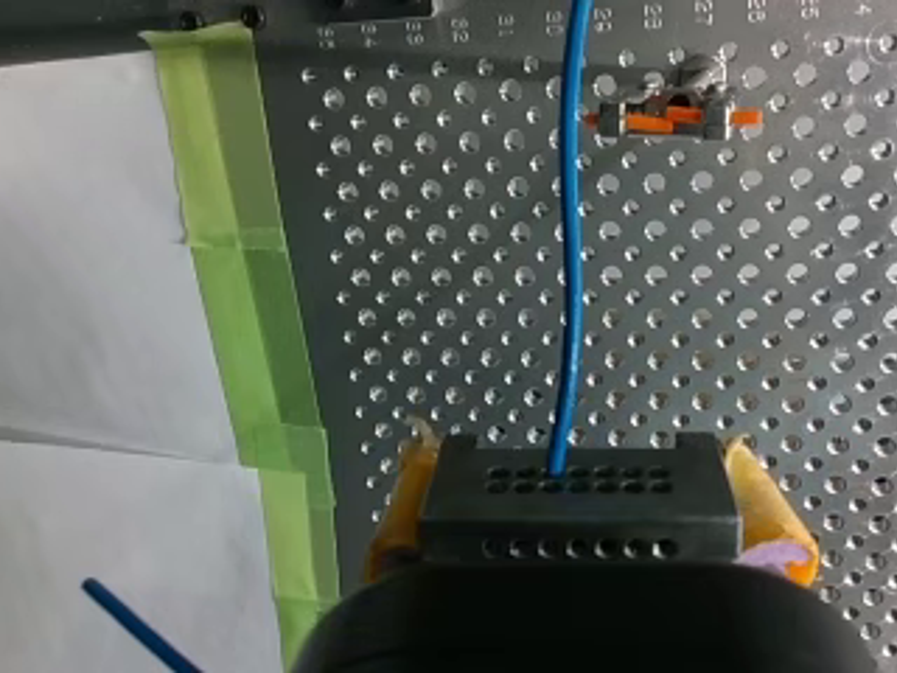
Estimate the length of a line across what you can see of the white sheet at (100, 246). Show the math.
True span ≈ 20.5 cm
Edge pixels: (100, 60), (100, 444)
Span in pixels = 444 - 60 = 384 px
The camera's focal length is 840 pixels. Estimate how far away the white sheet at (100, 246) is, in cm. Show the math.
Distance = focal length × true span / span in pixels = 840 × 20.5 / 384 = 44.8 cm
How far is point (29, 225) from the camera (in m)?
0.42
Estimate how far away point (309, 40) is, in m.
0.36
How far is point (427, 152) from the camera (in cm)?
37.2
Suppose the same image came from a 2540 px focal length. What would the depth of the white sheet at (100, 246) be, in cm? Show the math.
Distance = focal length × true span / span in pixels = 2540 × 20.5 / 384 = 135.6 cm
